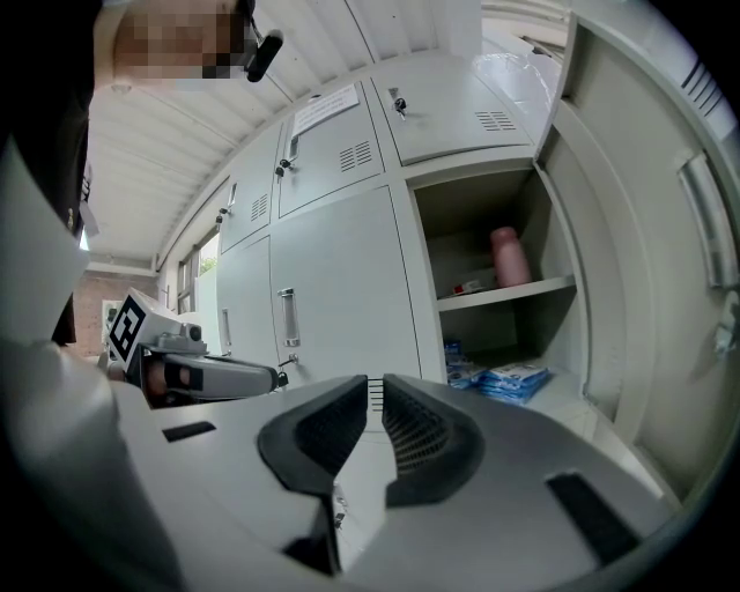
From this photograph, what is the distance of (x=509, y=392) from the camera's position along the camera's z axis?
0.798 feet

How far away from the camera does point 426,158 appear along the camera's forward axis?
0.256 metres

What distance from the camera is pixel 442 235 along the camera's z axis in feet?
1.885

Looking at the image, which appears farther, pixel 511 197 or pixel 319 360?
pixel 511 197

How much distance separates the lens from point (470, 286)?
1.417ft

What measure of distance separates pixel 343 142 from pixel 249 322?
1.575 ft

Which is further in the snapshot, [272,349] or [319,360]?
[272,349]

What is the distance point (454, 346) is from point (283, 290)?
50.5 centimetres

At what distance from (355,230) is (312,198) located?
142 mm

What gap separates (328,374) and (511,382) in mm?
330

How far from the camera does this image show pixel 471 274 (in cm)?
55.5

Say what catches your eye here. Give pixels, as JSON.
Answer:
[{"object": "door", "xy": [658, 232]}]

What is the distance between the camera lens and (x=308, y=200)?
337 millimetres

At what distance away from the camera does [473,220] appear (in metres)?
0.469

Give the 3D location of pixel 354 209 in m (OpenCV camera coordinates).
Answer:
(-0.033, -0.147, 0.292)

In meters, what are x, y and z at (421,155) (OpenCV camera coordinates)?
(0.083, -0.238, 0.252)

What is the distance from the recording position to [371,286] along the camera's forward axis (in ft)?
0.898

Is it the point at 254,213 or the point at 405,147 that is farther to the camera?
the point at 254,213
